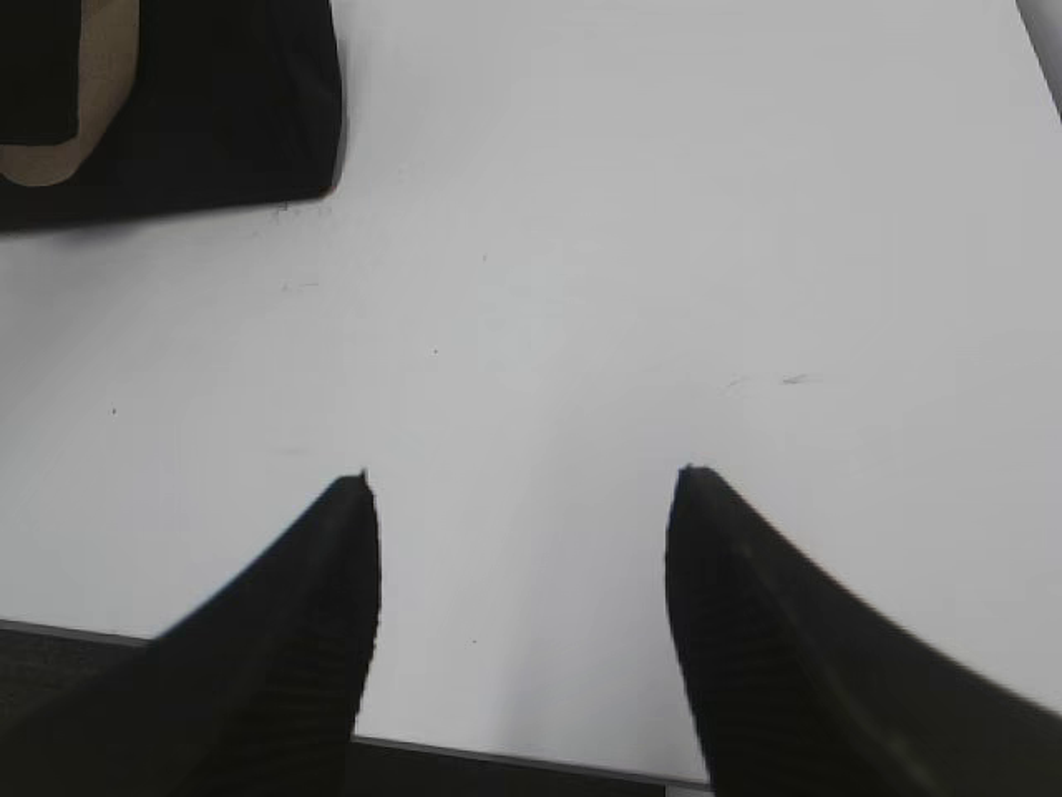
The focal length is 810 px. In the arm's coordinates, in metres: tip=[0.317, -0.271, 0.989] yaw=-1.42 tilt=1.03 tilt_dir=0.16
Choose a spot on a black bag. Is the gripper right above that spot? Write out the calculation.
Black bag: pixel (199, 98)
Going straight down, the gripper lands at: (528, 775)
Error right in the picture ≈ -0.157 m
Error up in the picture ≈ 0.296 m
Picture right, in the arm's axes = (cos(yaw), sin(yaw)) = (cos(-1.42), sin(-1.42)) = (0.150, -0.989)
Picture up, in the arm's axes = (-sin(yaw), cos(yaw)) = (0.989, 0.150)
Move = error right × picture right + error up × picture up = -0.157 × (0.150, -0.989) + 0.296 × (0.989, 0.150) = (0.269, 0.200) m
Target = tip + move = (0.317, -0.271) + (0.269, 0.200) = (0.586, -0.071) m
Distance to move = √(0.269² + 0.200²) = 0.335 m
Lined up (within 0.02 m)? 0.335 ≥ 0.02, so no
